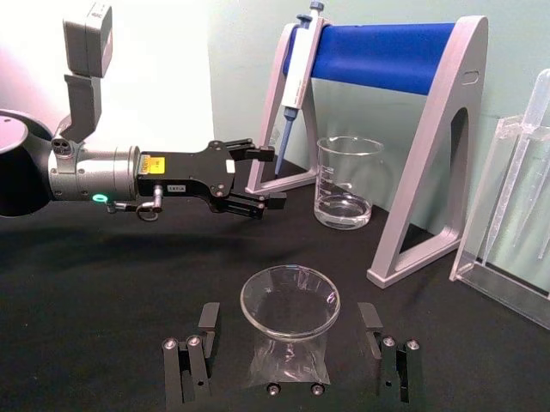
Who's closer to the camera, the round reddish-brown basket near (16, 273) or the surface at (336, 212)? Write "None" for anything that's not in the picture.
None
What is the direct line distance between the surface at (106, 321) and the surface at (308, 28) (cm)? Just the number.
41.8
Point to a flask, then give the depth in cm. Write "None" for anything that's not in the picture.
(290, 348), 13.7 centimetres
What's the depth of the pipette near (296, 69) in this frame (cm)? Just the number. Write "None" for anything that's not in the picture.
45.8
